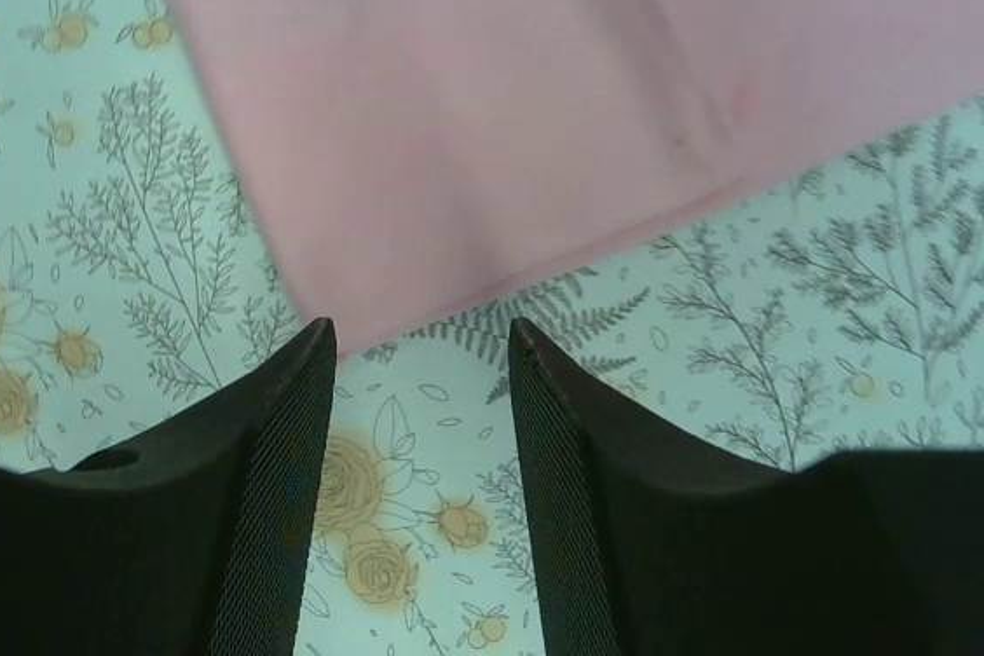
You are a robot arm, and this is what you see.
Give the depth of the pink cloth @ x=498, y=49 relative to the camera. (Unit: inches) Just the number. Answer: 10.7
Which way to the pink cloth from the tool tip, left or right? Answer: right
